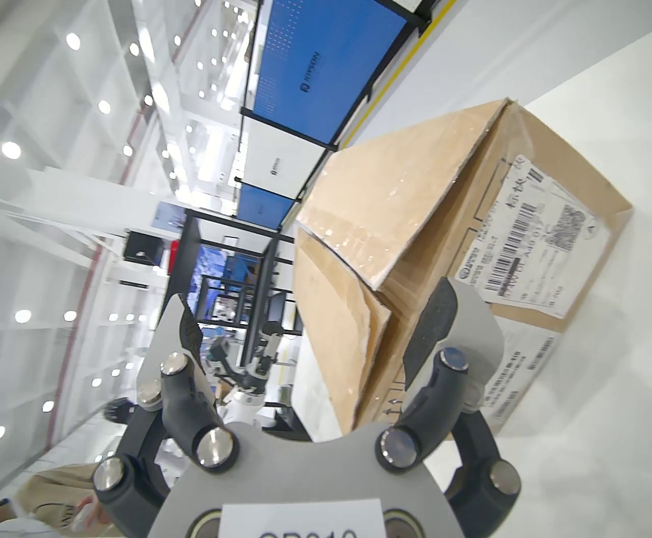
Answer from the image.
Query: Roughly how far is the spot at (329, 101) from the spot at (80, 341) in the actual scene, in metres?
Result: Roughly 6.174 metres.
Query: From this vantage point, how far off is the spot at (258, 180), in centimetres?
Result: 352.6 centimetres.
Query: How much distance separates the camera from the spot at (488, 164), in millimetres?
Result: The spot at (488, 164) sits about 130 millimetres away.
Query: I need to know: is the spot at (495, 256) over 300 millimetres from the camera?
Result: no
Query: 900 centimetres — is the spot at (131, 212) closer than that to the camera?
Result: yes
